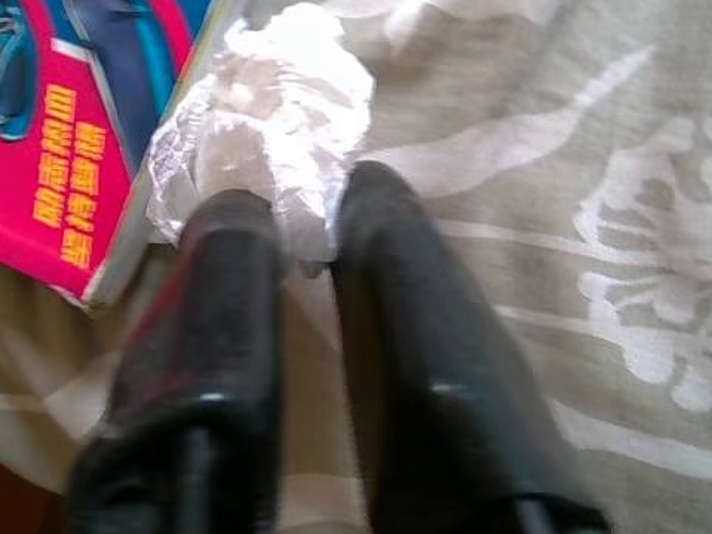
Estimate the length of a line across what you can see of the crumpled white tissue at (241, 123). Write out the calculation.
Physical size: about 3.7 cm
Opposite edges: (176, 105), (356, 155)
Size in pixels = sqrt((356 - 176)^2 + (155 - 105)^2) = 187 px
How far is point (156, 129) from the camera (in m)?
0.12
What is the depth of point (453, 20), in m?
0.11
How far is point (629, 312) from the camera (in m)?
0.11
